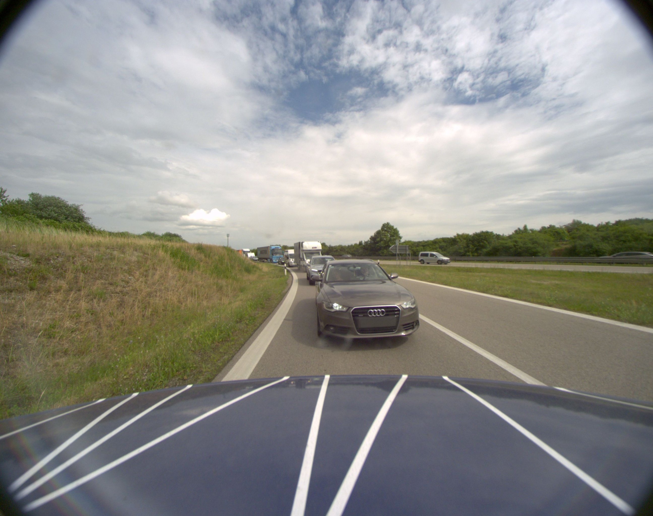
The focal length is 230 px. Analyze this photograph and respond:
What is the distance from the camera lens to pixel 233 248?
1363 inches

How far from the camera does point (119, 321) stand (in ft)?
19.7

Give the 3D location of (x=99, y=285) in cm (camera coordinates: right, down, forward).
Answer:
(-703, 76, 705)

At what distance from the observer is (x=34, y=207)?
45.3m

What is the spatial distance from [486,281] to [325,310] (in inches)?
639

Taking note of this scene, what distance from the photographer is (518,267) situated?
25.2 m

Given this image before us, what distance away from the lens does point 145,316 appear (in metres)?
6.02

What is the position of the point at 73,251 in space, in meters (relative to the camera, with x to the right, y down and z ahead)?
(-8.68, -0.31, 7.84)

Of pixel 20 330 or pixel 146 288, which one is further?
pixel 146 288

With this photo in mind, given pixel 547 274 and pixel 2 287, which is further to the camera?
pixel 547 274

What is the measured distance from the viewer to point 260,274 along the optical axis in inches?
820

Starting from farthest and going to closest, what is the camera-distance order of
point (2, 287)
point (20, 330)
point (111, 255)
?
point (111, 255), point (2, 287), point (20, 330)

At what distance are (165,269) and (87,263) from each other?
3314mm

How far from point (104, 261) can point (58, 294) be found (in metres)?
3.18

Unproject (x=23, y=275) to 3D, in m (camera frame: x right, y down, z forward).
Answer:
(-7.41, 0.36, 5.58)

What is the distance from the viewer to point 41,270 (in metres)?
6.03

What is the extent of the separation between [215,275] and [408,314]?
12.3m

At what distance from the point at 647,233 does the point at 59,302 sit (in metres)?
64.4

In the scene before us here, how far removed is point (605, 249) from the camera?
36647mm

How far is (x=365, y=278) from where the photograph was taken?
5.98 meters

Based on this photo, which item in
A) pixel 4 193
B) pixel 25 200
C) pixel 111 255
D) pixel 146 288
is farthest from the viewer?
pixel 25 200

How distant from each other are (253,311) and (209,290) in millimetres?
5465

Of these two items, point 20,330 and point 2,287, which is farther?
point 2,287
